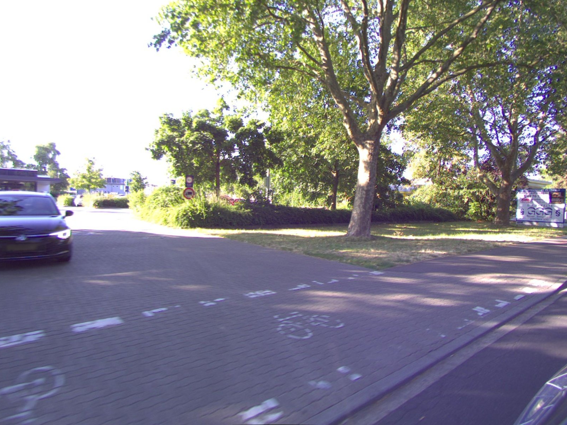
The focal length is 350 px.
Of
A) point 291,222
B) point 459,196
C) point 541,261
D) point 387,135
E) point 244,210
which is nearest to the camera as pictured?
point 541,261

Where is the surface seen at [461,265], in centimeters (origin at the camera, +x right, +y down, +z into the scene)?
(433, 124, 866)

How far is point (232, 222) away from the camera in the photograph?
18.1 metres

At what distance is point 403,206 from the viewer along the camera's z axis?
1133 inches

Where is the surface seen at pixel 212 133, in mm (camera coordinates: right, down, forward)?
(-3519, -3770, 17321)

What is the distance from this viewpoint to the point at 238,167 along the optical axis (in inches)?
850

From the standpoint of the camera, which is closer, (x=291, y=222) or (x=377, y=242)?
(x=377, y=242)

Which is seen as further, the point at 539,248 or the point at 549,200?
the point at 549,200

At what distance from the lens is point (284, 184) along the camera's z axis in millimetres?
24804

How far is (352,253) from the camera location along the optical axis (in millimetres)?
9996

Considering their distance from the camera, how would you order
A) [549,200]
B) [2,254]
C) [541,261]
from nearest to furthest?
[2,254], [541,261], [549,200]

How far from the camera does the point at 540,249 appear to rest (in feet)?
40.6

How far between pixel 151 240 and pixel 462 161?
3293cm

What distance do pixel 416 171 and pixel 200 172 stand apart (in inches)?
924

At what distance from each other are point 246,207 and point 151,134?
6.20 meters

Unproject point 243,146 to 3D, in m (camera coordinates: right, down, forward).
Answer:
(-2.40, -3.78, 20.96)

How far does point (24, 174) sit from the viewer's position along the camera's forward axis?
5878 centimetres

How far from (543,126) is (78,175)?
2040 inches

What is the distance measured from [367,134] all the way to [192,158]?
9.63 m

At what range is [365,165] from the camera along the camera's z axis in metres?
14.6

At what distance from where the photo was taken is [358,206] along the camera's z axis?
572 inches

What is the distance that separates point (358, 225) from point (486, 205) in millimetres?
25392

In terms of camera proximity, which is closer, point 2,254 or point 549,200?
point 2,254
